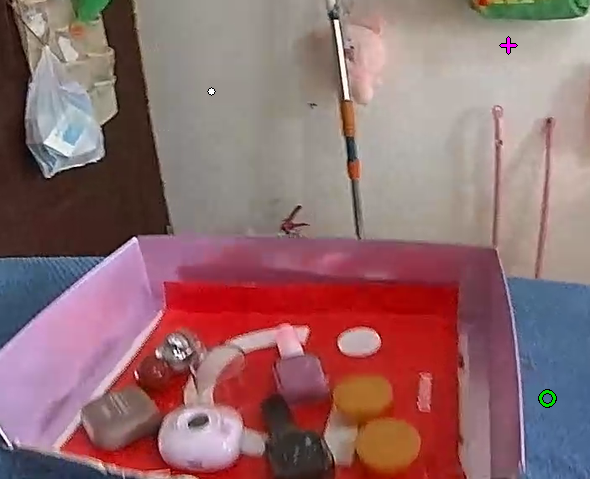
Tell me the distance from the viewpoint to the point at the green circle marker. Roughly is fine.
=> 32 cm
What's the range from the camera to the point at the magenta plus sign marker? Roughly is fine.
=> 124 cm
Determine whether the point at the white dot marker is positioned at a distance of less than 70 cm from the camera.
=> nope
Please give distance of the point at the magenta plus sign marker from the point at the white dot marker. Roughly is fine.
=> 87 cm
